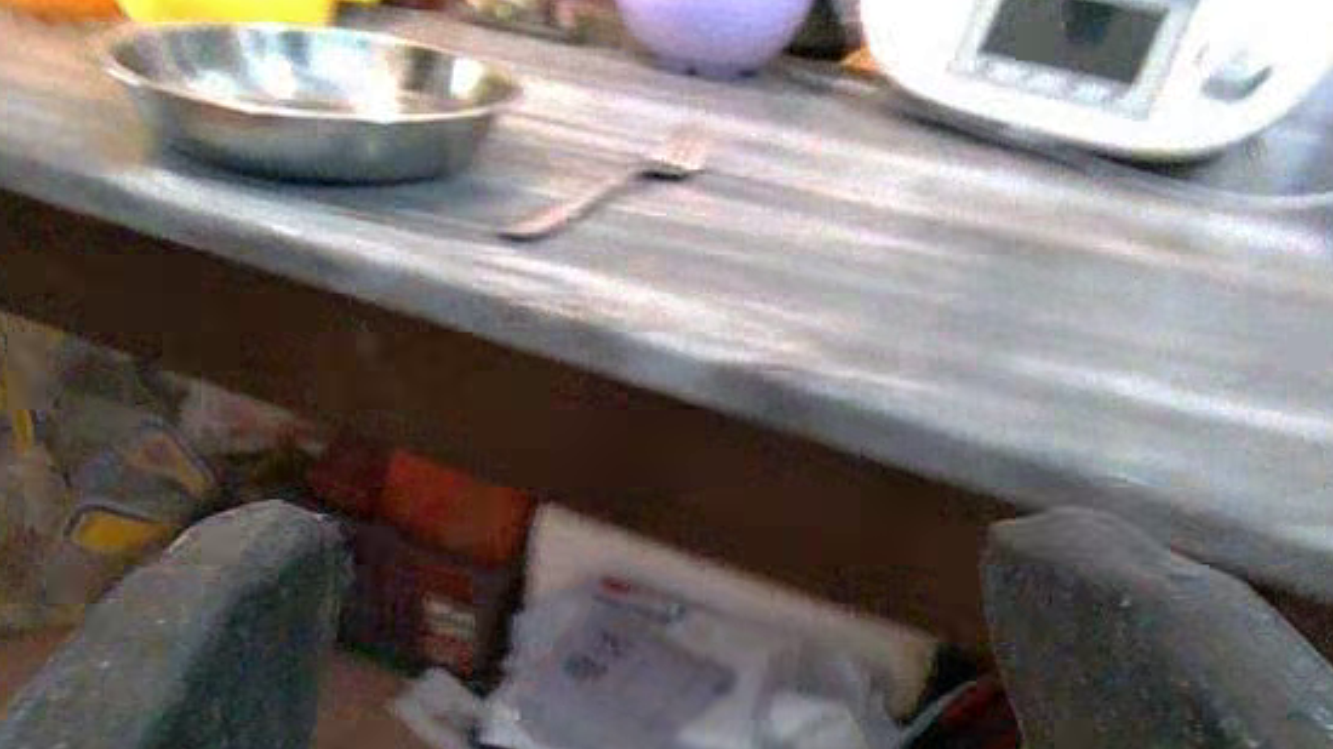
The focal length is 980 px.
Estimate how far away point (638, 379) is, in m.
0.298
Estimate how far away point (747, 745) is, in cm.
74.2
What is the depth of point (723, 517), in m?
0.342
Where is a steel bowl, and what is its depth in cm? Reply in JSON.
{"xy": [265, 78], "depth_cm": 42.4}
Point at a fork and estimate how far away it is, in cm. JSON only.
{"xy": [679, 156], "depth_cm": 46.0}
